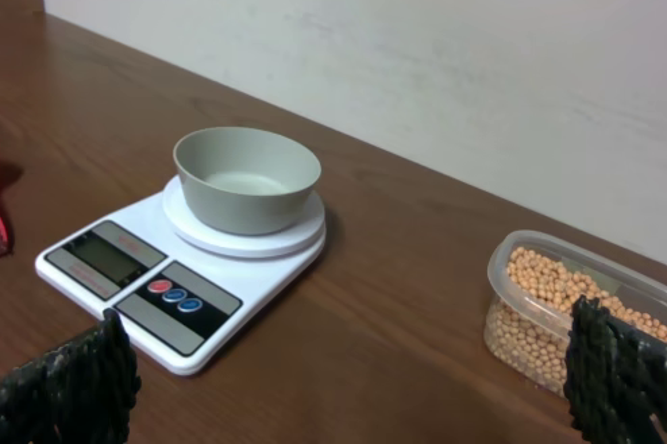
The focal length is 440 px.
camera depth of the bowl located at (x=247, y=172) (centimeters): 41.5
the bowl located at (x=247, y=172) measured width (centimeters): 10.9
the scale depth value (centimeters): 32.1
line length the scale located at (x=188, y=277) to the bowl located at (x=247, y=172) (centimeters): 12.8
